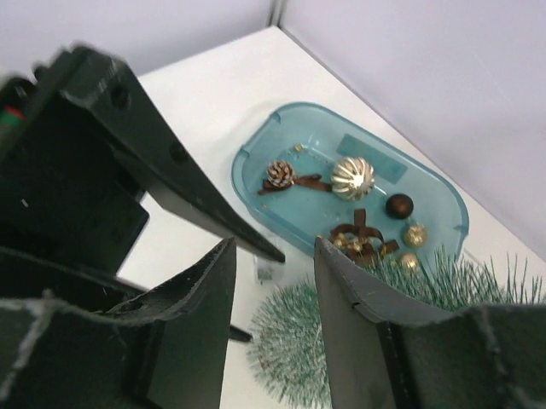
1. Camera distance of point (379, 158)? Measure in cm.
~59 centimeters.
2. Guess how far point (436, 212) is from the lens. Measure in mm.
~573 millimeters.
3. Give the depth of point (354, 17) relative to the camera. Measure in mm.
~684 millimeters.
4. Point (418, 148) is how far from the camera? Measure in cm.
~73 centimeters.
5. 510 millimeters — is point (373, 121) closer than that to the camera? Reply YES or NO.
NO.
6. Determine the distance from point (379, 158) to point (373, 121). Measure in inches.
~7 inches.
